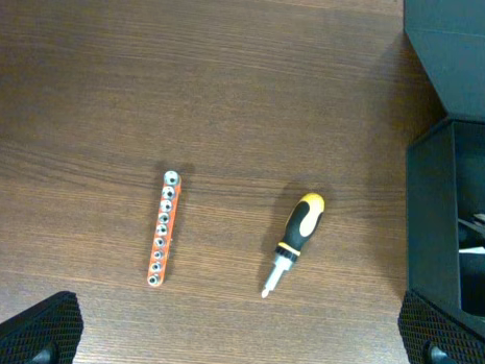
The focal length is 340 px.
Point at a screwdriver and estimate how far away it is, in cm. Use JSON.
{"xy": [302, 220], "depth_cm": 34.5}
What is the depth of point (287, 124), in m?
0.403
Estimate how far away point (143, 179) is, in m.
0.381
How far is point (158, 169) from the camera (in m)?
0.385
